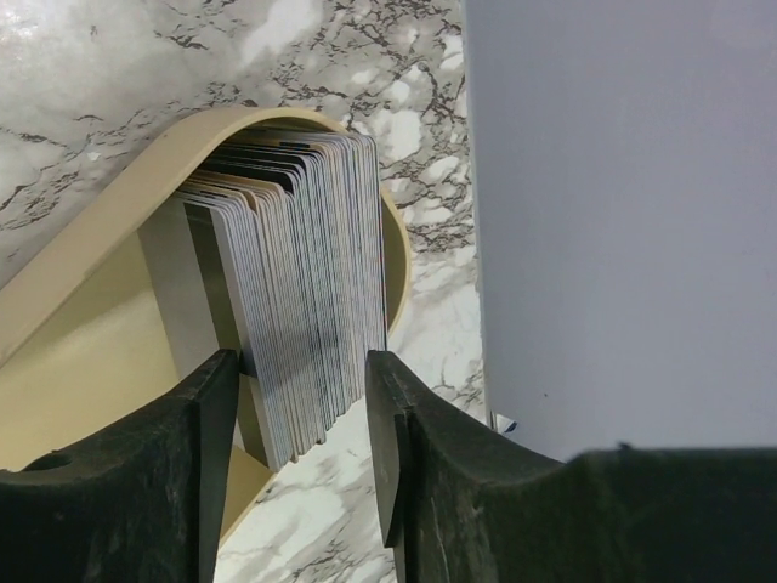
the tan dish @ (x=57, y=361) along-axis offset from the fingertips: 1.1cm.
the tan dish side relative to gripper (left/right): Left.
